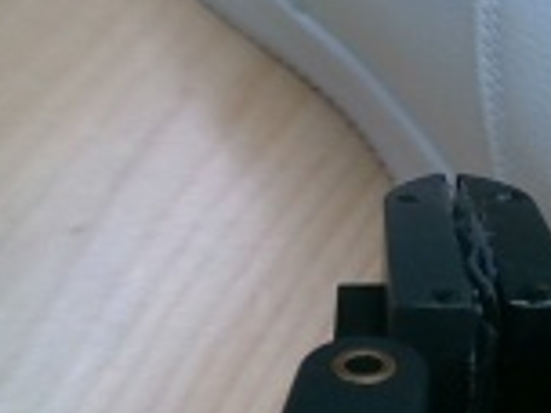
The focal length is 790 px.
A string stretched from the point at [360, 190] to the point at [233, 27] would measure 2.5 inches.
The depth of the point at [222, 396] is 7.2 inches.
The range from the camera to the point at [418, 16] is 7.1 inches.
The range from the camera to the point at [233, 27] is 9.4 inches.
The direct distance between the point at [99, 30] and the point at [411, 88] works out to 3.6 inches.
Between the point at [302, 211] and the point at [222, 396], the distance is 2.2 inches.
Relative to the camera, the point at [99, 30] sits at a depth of 9.0 inches.
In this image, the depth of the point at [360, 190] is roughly 8.6 inches.
